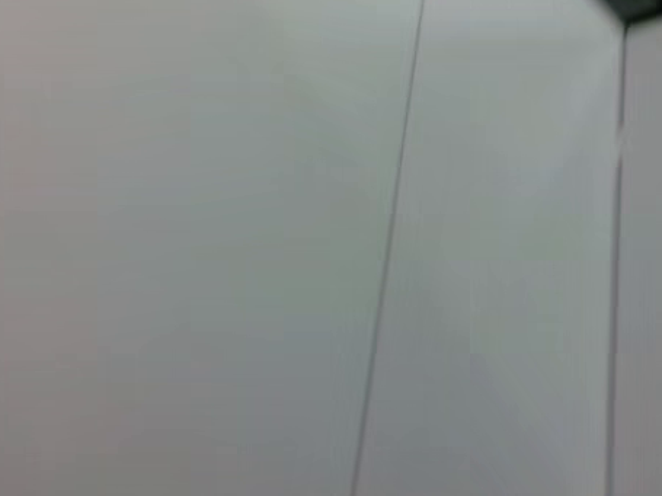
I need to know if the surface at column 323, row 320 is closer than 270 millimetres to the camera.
no
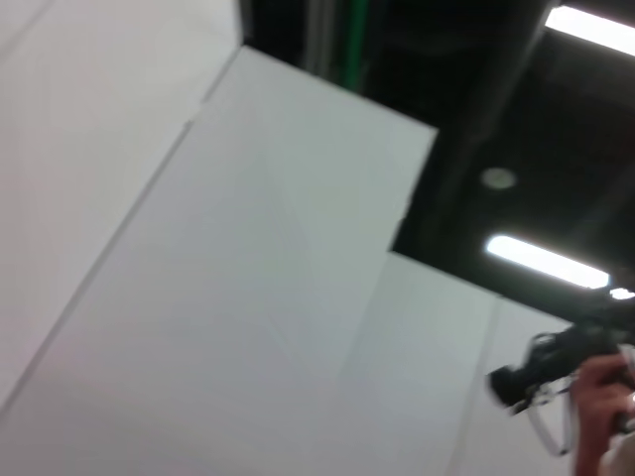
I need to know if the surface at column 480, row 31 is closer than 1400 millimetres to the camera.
no
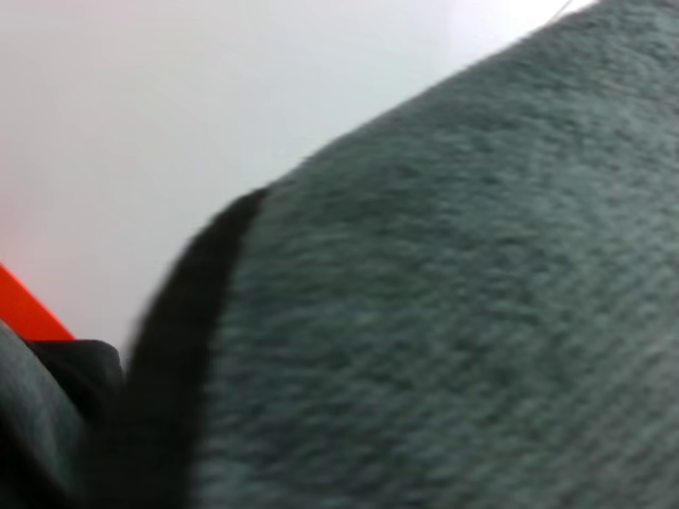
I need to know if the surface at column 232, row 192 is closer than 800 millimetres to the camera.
yes
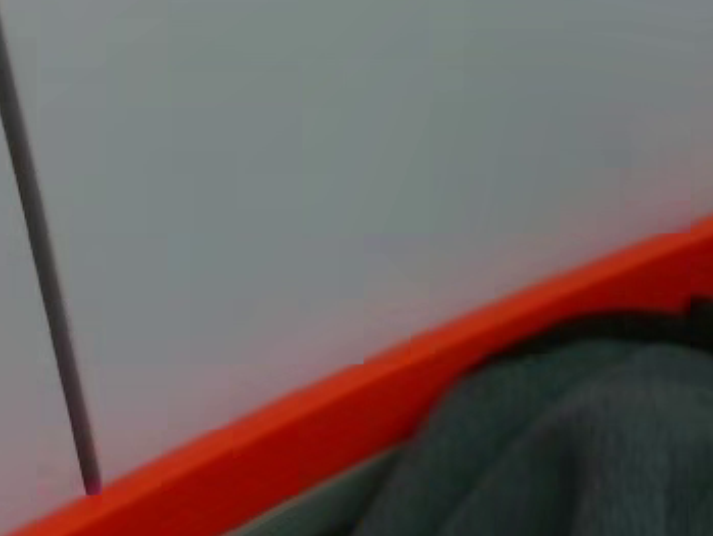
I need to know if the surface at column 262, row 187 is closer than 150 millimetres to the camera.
no
